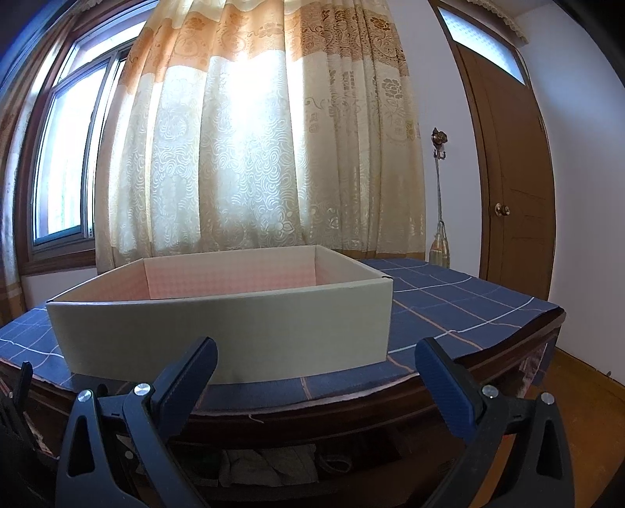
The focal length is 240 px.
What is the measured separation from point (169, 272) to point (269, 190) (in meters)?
0.365

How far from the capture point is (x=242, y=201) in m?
0.646

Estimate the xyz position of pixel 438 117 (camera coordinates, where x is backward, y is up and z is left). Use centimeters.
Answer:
(-72.4, 60.3, -48.9)

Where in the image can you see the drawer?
(268, 465)

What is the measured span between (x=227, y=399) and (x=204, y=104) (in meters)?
0.738

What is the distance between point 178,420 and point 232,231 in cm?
65.0

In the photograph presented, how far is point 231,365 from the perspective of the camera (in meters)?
0.179

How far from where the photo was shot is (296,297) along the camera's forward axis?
176mm

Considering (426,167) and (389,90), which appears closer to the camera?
(389,90)

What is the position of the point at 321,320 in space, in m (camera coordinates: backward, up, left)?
(-0.186, -0.040, -0.005)

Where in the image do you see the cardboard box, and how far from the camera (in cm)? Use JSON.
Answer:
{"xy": [218, 332], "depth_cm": 16.8}

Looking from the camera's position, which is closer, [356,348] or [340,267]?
[356,348]

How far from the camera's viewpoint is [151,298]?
1.307 feet

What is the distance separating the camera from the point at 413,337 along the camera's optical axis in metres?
0.253

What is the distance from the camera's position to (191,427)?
0.472 feet

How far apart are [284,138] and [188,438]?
0.689m

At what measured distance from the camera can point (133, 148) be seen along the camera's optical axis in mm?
513

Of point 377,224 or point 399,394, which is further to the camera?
point 377,224

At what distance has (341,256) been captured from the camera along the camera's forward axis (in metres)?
0.317
